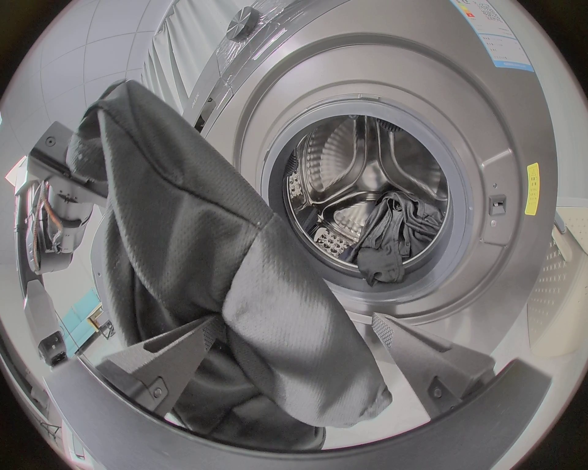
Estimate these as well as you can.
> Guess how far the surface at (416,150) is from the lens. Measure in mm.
That's 301 millimetres.
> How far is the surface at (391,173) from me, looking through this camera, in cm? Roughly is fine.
The camera is 36 centimetres from the surface at (391,173).
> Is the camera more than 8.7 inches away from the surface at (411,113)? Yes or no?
No.
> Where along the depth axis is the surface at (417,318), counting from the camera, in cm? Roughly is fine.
Approximately 22 centimetres.
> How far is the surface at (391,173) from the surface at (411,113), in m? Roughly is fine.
Around 0.29 metres, point to point.
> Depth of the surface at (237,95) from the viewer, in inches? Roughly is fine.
7 inches or so.
